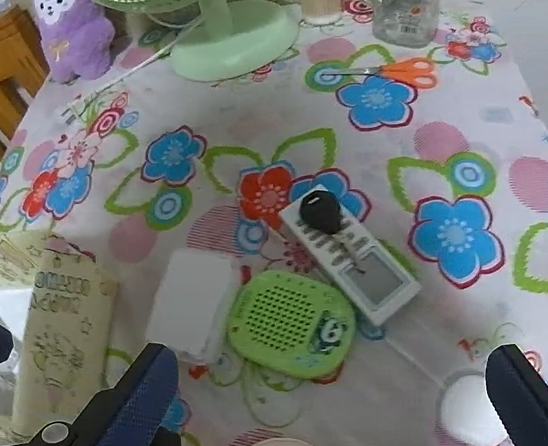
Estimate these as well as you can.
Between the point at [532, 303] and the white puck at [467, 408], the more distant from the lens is the point at [532, 303].
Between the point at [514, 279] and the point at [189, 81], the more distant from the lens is the point at [189, 81].
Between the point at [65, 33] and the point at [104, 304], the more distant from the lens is the point at [65, 33].
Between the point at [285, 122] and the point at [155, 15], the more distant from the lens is the point at [155, 15].
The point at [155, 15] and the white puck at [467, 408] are 65.8cm apart.
